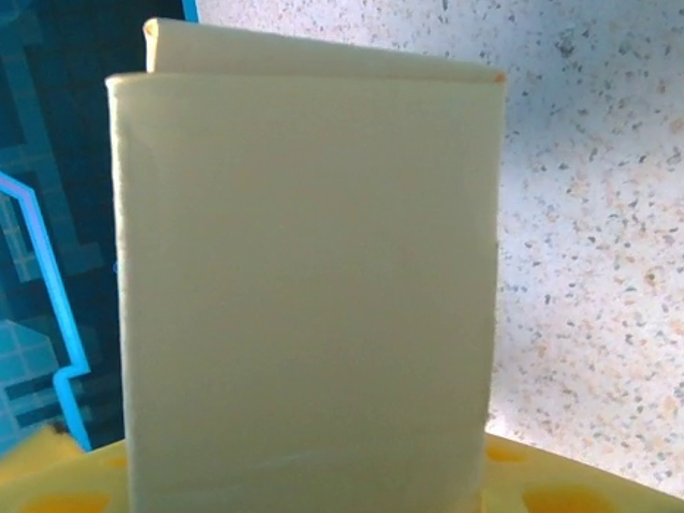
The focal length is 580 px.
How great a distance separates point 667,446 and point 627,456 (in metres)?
0.02

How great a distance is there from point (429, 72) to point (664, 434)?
0.604 feet

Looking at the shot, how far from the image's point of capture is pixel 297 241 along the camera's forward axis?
5.9 centimetres

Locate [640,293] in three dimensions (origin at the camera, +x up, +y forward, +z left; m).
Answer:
(-0.012, 0.189, -0.095)

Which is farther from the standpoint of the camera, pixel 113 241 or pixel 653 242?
pixel 113 241

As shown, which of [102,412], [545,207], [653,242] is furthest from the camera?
[102,412]

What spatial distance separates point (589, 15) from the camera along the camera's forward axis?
17.7cm

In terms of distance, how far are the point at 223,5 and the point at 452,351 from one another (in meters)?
0.48

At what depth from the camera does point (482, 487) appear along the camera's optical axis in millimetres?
71

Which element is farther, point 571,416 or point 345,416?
point 571,416

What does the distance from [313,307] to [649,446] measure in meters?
0.19

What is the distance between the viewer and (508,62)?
0.693 feet

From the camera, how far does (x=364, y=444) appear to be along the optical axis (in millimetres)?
64

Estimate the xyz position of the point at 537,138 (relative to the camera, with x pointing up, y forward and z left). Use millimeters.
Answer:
(42, 210, -70)

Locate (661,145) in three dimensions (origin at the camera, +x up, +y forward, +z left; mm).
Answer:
(32, 169, -91)

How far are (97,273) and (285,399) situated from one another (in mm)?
689

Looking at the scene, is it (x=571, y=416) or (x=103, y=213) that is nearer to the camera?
(x=571, y=416)

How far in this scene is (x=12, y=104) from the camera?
58.4cm

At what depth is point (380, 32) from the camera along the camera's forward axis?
27.9 centimetres

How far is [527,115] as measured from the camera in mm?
211

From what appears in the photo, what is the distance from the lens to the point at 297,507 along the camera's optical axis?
0.210ft

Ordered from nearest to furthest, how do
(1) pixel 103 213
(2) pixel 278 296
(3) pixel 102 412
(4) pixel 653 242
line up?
(2) pixel 278 296, (4) pixel 653 242, (1) pixel 103 213, (3) pixel 102 412

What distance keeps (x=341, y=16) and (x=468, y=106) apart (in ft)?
0.89
